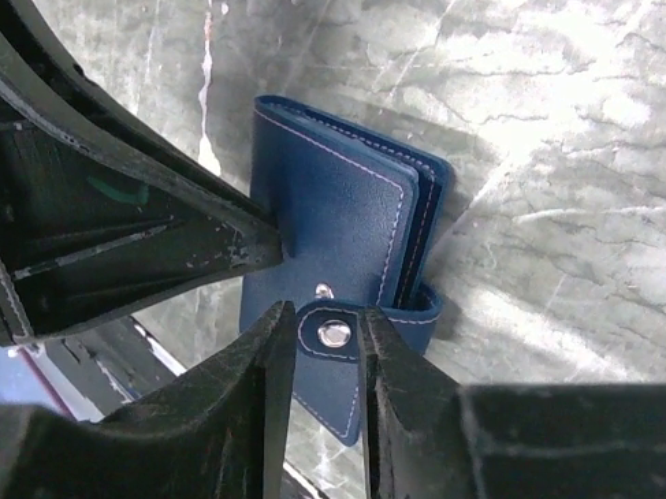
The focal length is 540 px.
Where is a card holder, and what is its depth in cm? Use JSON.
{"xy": [353, 197], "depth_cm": 15.7}
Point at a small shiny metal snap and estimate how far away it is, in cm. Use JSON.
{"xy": [334, 332], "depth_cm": 15.5}
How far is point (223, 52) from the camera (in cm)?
20.5
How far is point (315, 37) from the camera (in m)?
0.17
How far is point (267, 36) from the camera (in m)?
0.19
